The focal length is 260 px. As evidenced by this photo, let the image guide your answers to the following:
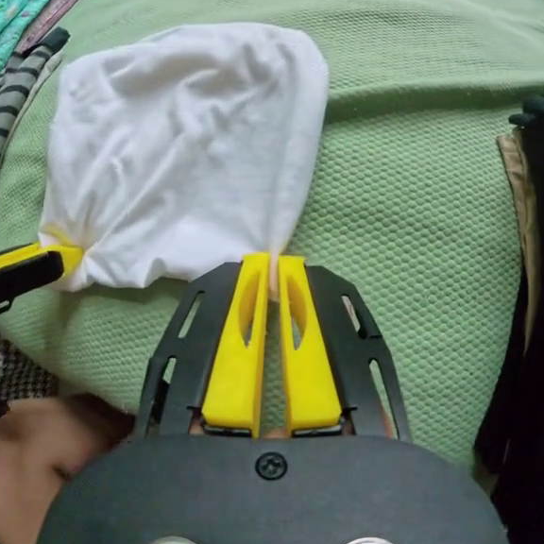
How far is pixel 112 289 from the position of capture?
21.6 centimetres

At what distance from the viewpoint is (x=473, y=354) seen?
0.567 feet

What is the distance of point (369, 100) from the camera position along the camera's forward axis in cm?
20.3

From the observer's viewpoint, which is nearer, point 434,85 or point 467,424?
point 467,424

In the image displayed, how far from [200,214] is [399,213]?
0.160 m

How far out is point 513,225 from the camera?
0.588 ft

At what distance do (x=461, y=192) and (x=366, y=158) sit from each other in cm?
8.9

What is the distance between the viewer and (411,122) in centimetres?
20.3

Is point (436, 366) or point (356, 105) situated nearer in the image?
point (436, 366)

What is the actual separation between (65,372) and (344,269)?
31.1cm

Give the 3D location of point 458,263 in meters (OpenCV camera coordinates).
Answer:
(0.152, -0.006, 0.185)

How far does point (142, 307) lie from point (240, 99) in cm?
19.7

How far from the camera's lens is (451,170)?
0.192 m

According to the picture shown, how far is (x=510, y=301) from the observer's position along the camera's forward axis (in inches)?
6.84

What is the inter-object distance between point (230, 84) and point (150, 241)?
15.4 centimetres

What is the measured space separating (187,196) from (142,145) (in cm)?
6.9

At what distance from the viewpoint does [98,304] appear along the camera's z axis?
0.217m

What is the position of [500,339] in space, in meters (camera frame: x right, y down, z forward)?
(0.193, 0.059, 0.171)

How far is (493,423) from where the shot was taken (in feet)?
0.500

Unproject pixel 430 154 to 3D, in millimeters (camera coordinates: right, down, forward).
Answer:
(141, -104, 197)

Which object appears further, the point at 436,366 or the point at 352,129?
the point at 352,129
